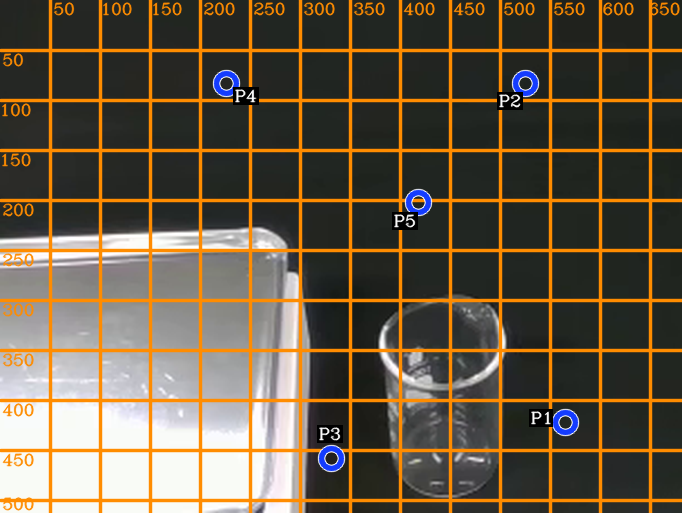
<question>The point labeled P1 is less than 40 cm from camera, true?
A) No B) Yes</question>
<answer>A) No</answer>
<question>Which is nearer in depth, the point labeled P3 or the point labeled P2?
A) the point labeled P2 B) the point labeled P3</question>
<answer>B) the point labeled P3</answer>
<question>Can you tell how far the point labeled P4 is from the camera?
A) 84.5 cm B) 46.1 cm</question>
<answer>A) 84.5 cm</answer>
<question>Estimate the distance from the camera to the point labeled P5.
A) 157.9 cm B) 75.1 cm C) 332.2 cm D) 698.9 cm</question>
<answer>B) 75.1 cm</answer>
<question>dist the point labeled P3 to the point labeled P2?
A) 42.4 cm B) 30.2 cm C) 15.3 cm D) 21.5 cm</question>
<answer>B) 30.2 cm</answer>
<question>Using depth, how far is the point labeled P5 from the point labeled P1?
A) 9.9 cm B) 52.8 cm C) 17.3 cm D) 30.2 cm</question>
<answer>C) 17.3 cm</answer>
